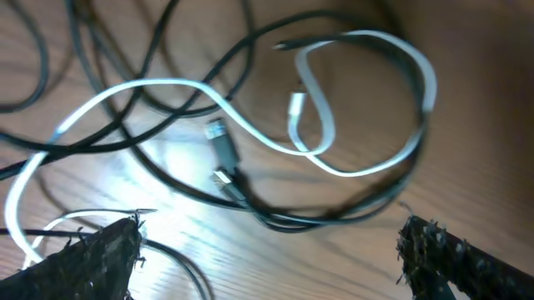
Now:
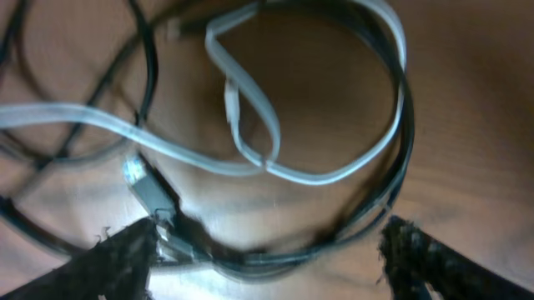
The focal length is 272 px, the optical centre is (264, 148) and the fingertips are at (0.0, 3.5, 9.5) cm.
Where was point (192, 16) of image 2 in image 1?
[290, 33]
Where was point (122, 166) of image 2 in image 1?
[208, 123]
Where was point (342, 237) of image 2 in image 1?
[345, 217]
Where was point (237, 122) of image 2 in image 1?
[296, 117]
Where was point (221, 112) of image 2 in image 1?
[284, 103]
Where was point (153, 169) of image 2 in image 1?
[228, 131]
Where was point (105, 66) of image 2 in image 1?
[218, 56]
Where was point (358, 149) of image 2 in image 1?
[374, 160]
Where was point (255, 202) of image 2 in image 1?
[291, 175]
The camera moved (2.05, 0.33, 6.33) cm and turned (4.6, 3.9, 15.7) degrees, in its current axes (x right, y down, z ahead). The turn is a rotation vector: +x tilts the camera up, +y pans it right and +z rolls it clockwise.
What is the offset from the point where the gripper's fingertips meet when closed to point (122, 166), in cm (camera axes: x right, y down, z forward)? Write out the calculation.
Same point in image 1: (208, 123)
Lens distortion: small
With the camera's turn undone = (208, 123) rotated by (-4.6, -3.9, -15.7) degrees = (187, 163)
Shift in x = 187 - 122 = 65 px
Pixels from centre = 187 - 264 = -77 px
Depth = (focal length × move right - pixels from centre × move ahead) / shift = (272 × 2.05 - (-77) × 6.33) / 65 = (557.6 - (-487.41)) / 65 = 1045.01 / 65 = 16.1 cm
Right of the camera = (x - centre x) × depth / focal length = (122 - 264) × 16.1 / 272 = -8.4 cm
Down from the camera = (y - centre y) × depth / focal length = (166 - 148) × 16.1 / 272 = 1.1 cm
From the fingertips = (right, down, depth) - fingertips = (-8.4, 1.1, 16.1) - (0.0, 3.5, 9.5) = (-8.4, -2.4, 6.6) cm
Is that point where the fingertips would close? no
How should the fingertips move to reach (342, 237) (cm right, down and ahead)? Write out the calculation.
Same point in image 1: (345, 217)
Lens distortion: small
With the camera's turn undone = (345, 217) rotated by (-4.6, -3.9, -15.7) degrees = (345, 217)
Shift in y = 217 - 237 = -20 px
Pixels from centre = 217 - 148 = 69 px
Depth = (focal length × move down - pixels from centre × move ahead) / shift = (272 × 0.33 - 69 × 6.33) / (-20) = (89.76 - 436.77) / (-20) = -347.01 / (-20) = 17.4 cm
Right of the camera = (x - centre x) × depth / focal length = (342 - 264) × 17.4 / 272 = 5.0 cm
Down from the camera = (y - centre y) × depth / focal length = (237 - 148) × 17.4 / 272 = 5.7 cm
From the fingertips = (right, down, depth) - fingertips = (5.0, 5.7, 17.4) - (0.0, 3.5, 9.5) = (5.0, 2.2, 7.9) cm
Is that point where the fingertips would close? no
